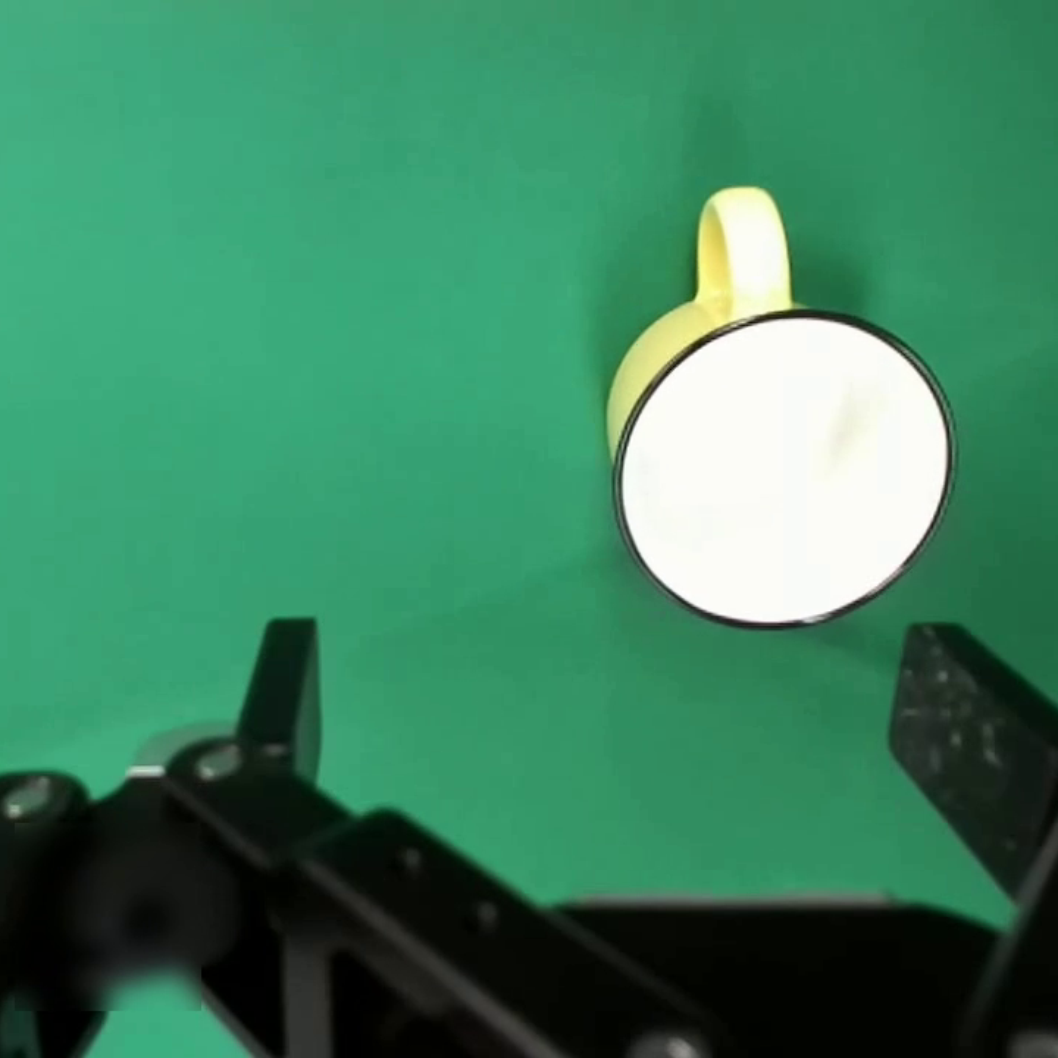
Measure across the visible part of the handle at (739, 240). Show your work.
Physical span ≈ 3.7 cm
Edges: (736, 189), (745, 315)
Span in pixels = √((745 − 736)² + (315 − 189)²) = 126 px
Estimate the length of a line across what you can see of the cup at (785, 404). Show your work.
Physical span ≈ 9.1 cm
Edges: (629, 550), (872, 324)
Span in pixels = √((872 − 629)² + (550 − 324)²) = 332 px
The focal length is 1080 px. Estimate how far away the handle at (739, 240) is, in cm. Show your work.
Depth = focal length × physical span ÷ span in pixels = 1080 × 3.7 ÷ 126 = 31.7 cm
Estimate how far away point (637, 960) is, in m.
0.085
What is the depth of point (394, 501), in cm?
41.3
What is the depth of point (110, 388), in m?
0.404
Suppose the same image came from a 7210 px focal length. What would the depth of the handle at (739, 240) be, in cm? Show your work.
Depth = focal length × physical span ÷ span in pixels = 7210 × 3.7 ÷ 126 = 211.7 cm
